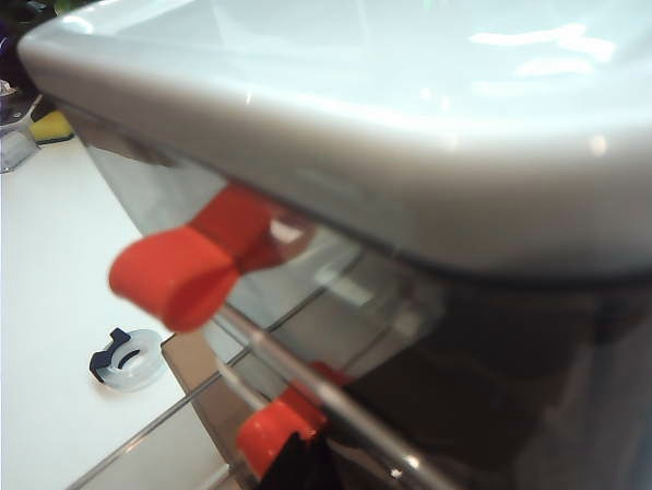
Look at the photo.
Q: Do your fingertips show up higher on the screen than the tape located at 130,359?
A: No.
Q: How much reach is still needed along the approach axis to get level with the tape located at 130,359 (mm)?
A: The tape located at 130,359 is 221 mm ahead.
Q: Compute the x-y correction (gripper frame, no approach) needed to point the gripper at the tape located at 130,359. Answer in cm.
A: It's 16.8 cm left and 18.2 cm down.
